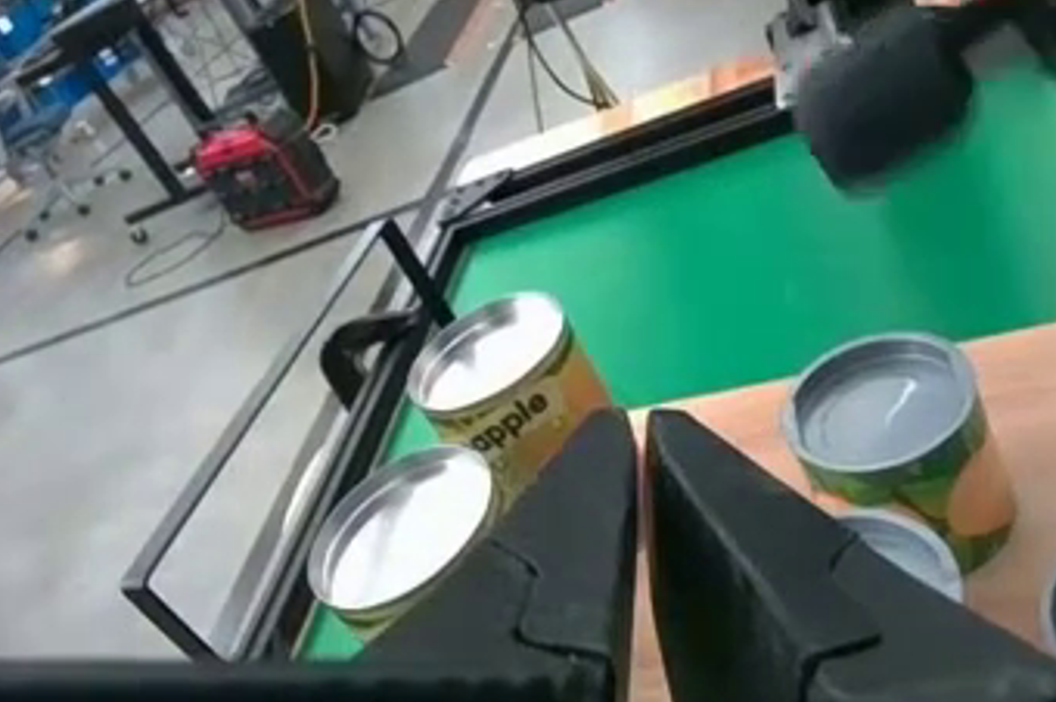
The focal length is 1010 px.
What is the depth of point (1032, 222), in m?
0.53
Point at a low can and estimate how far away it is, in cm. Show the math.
Pixel: (886, 417)
Edge pixels: (804, 372), (1011, 486)
Size in the image = √((1011 − 804)² + (486 − 372)²) = 236 px
True size ≈ 7.5 cm
Depth = focal length × true size ÷ size in the image = 1010 × 7.5 ÷ 236 = 32.1 cm
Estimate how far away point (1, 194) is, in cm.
567.6
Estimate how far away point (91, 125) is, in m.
5.57
